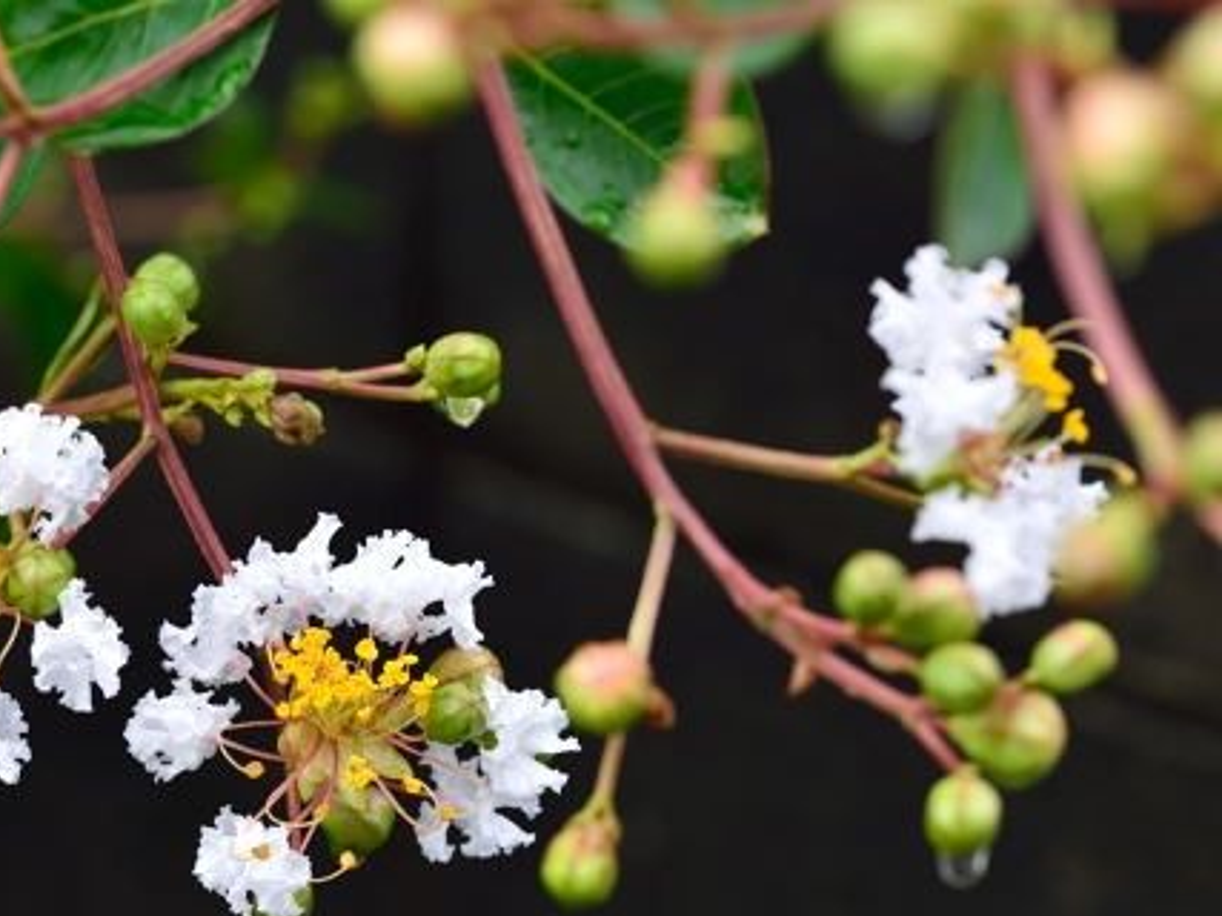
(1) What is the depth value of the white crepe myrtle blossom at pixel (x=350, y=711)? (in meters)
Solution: roughly 0.329 m
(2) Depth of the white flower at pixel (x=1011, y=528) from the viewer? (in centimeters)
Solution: roughly 28.8 cm
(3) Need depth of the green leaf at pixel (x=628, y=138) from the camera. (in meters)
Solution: roughly 0.338 m
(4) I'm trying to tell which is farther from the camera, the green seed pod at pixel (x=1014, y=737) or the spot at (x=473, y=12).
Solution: the green seed pod at pixel (x=1014, y=737)
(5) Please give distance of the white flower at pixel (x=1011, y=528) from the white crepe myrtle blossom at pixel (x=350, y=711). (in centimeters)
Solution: roughly 6.3 cm
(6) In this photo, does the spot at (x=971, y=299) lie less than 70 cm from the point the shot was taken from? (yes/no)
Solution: yes
